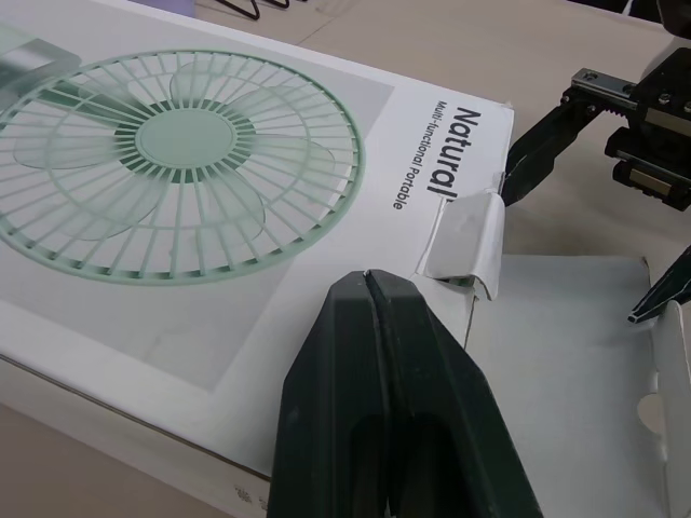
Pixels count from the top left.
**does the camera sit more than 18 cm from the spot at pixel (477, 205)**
No.

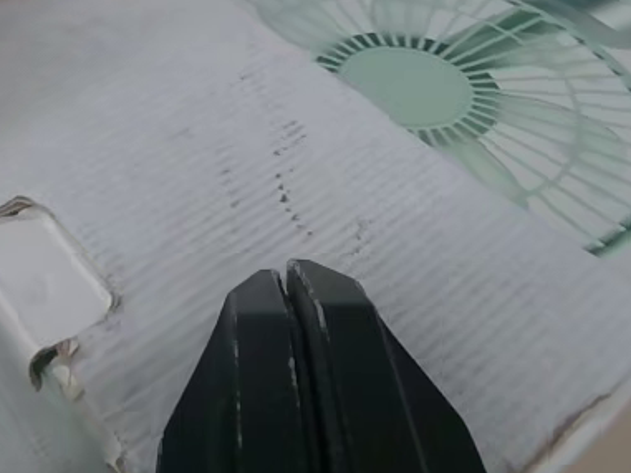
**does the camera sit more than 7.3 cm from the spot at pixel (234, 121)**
Yes.

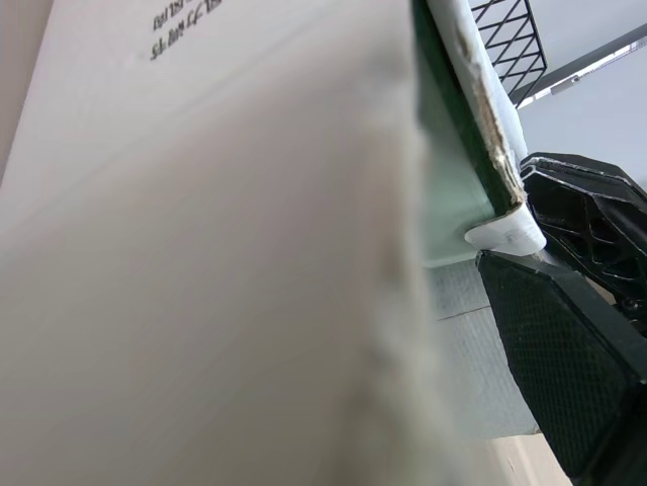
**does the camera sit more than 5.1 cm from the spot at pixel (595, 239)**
Yes.

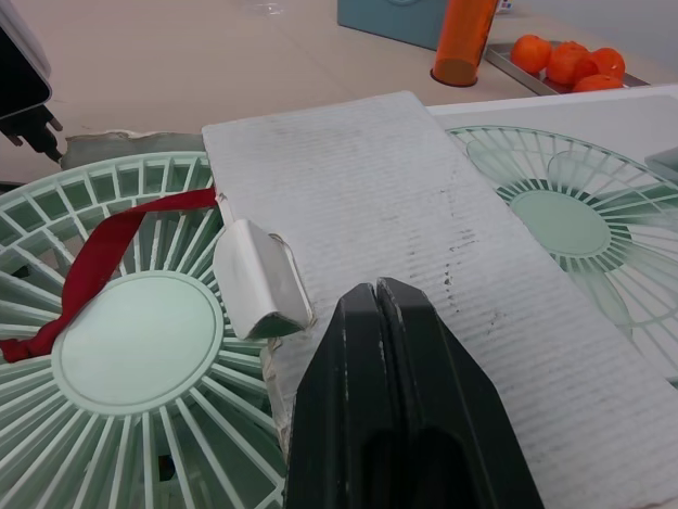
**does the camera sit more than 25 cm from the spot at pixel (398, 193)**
No.

